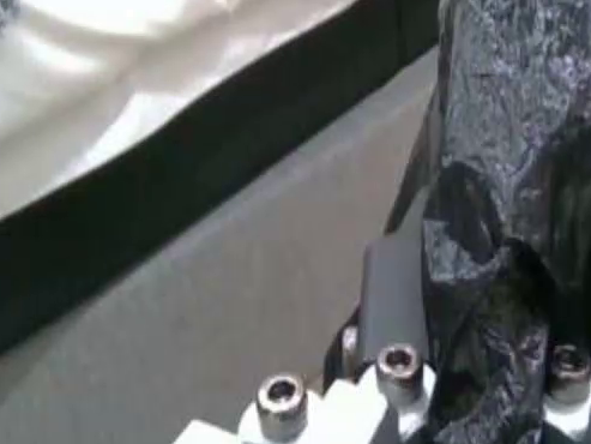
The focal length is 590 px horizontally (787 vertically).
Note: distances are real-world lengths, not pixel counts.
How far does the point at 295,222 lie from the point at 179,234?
109 mm

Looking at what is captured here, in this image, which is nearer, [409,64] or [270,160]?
[270,160]

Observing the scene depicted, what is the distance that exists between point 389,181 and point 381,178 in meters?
0.012

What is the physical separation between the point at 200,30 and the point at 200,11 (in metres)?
0.012

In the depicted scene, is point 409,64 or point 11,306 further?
point 409,64

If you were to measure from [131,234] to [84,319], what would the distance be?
53 mm

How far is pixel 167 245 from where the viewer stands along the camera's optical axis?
464 millimetres

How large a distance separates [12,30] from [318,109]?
28.7cm

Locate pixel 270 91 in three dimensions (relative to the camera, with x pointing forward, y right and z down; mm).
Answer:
(501, -19, -81)

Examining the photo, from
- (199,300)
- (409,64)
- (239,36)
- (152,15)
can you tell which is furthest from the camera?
(409,64)

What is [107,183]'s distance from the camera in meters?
0.419

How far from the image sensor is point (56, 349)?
0.433 metres

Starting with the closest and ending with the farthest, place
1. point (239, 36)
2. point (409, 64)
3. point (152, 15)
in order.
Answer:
point (152, 15) < point (239, 36) < point (409, 64)

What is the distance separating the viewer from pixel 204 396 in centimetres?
51.5

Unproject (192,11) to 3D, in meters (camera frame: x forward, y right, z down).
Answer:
(0.377, -0.062, -0.097)

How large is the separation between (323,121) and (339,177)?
4.2cm

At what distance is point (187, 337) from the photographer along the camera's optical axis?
1.611ft

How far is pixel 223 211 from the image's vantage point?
0.489 metres

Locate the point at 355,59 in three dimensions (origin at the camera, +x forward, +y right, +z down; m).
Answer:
(0.566, 0.058, -0.117)

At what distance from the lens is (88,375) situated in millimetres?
451

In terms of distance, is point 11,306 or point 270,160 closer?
point 11,306

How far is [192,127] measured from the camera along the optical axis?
456mm

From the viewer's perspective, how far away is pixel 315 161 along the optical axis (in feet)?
1.755
